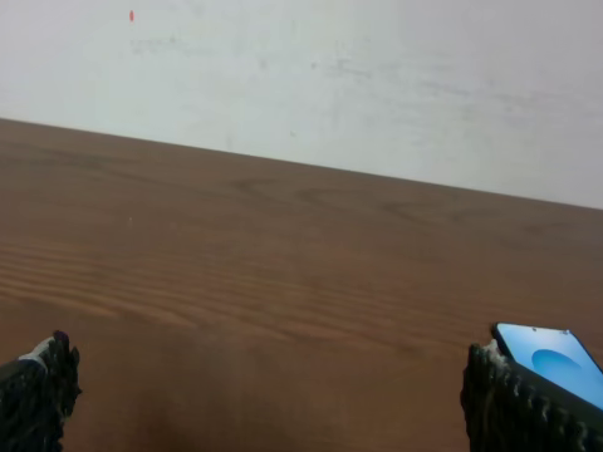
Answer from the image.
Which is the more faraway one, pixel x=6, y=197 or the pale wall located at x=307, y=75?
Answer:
pale wall located at x=307, y=75
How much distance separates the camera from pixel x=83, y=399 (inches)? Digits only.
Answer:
9.6
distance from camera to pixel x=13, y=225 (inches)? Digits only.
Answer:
14.7
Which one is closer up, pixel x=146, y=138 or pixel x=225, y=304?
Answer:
pixel x=225, y=304
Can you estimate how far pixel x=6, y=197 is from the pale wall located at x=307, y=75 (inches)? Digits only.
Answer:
15.5
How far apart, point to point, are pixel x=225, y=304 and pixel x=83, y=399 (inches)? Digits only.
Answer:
5.0
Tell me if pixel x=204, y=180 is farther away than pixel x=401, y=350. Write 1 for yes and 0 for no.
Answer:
1
